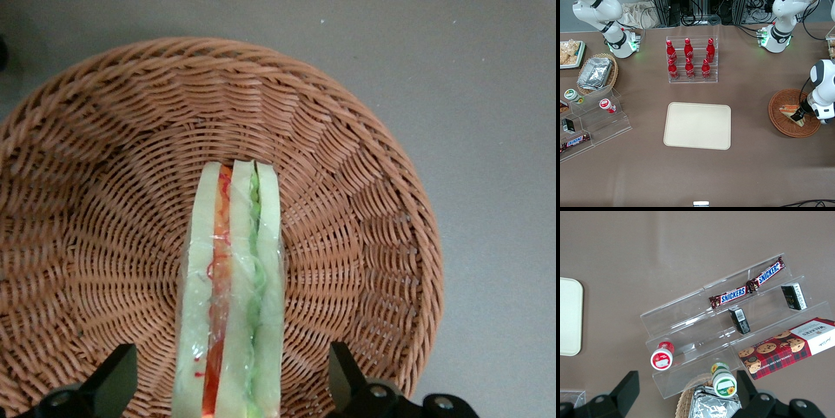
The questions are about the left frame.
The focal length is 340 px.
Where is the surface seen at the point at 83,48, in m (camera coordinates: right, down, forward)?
(-0.133, -0.112, 0.227)

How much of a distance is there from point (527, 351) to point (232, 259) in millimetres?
259

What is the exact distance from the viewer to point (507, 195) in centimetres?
24.9

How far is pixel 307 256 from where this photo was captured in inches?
9.28

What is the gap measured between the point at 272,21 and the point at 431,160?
147mm

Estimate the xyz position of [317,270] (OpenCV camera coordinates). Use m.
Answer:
(0.026, 0.040, 0.237)

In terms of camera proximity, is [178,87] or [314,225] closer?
[178,87]

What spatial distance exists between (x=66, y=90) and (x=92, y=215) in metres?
0.09

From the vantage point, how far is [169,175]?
229 millimetres

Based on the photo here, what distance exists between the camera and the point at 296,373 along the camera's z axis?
251mm

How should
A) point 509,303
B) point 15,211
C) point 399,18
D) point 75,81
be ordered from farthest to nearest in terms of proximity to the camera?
point 509,303 > point 399,18 > point 15,211 > point 75,81

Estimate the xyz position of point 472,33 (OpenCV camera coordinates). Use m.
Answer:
(0.132, -0.123, 0.230)

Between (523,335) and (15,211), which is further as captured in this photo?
(523,335)

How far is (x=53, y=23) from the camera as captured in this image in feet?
0.74

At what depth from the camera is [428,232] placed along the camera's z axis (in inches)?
7.78

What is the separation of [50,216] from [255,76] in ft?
0.54

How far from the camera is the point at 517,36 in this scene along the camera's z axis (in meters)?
0.23

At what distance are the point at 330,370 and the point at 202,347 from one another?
0.178ft

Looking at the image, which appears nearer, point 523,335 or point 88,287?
point 88,287

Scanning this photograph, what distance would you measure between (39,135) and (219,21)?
0.13 m

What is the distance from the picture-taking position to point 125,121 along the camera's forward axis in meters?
0.21

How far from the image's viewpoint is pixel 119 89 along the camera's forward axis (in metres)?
0.19

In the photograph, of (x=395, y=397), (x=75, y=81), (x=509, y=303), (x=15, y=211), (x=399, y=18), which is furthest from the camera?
(x=509, y=303)
